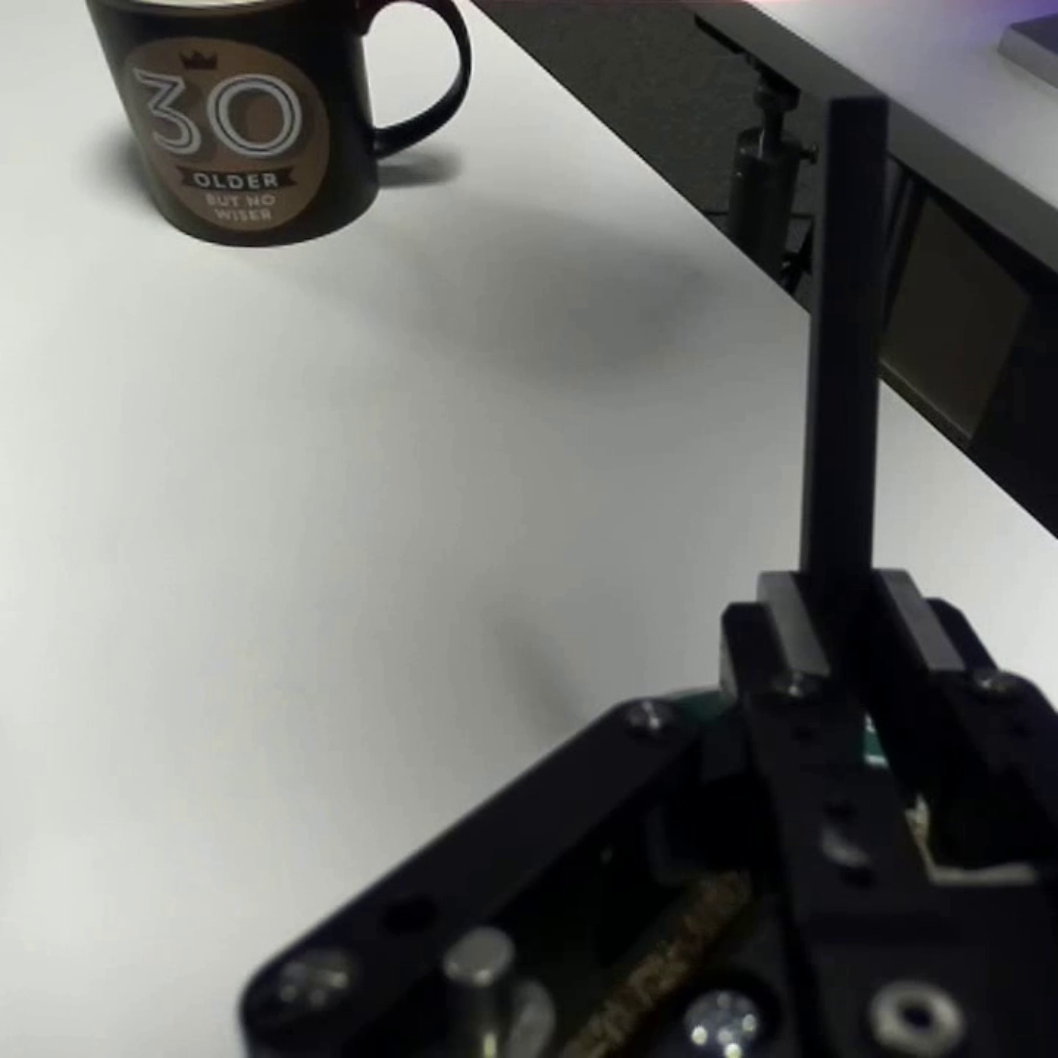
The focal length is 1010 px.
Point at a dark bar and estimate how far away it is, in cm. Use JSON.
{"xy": [844, 321], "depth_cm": 16.4}
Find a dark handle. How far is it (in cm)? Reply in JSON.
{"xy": [394, 137], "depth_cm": 40.0}
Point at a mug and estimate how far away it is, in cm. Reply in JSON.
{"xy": [237, 71], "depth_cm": 33.3}
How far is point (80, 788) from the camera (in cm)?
23.8
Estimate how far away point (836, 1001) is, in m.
0.071
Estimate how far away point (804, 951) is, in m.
0.077
